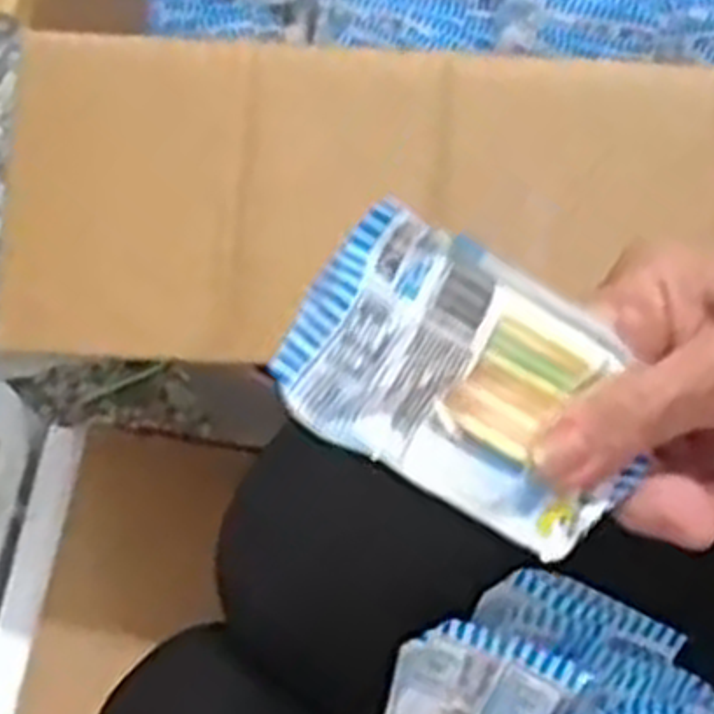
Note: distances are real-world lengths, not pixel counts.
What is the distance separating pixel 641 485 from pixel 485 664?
8.1cm

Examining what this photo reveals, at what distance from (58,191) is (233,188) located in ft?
0.22

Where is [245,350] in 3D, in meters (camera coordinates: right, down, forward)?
(-0.041, -0.003, 0.483)

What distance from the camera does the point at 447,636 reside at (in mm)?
394

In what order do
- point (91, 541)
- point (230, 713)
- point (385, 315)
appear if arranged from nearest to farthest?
point (385, 315), point (230, 713), point (91, 541)

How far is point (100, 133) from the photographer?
0.49 metres

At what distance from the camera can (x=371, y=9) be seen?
2.373 feet

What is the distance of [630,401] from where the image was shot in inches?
13.23

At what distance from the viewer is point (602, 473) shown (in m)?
0.35

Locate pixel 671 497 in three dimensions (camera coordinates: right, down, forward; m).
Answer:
(0.083, 0.037, 0.346)

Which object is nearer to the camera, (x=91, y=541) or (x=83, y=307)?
(x=83, y=307)

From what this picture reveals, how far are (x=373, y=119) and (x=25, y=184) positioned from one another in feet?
0.43

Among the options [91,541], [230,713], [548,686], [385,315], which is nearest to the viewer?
[385,315]

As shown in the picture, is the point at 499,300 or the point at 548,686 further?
the point at 548,686

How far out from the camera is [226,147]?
0.48 metres

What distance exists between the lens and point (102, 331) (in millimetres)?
479

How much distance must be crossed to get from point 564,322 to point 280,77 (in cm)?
18.9

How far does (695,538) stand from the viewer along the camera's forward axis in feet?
1.12

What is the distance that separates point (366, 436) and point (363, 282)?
0.131ft

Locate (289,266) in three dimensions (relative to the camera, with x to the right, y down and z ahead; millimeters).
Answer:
(-25, -33, 481)

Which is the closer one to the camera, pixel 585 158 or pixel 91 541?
pixel 585 158

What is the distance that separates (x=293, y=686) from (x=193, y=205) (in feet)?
0.57

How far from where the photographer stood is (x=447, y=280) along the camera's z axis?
334mm
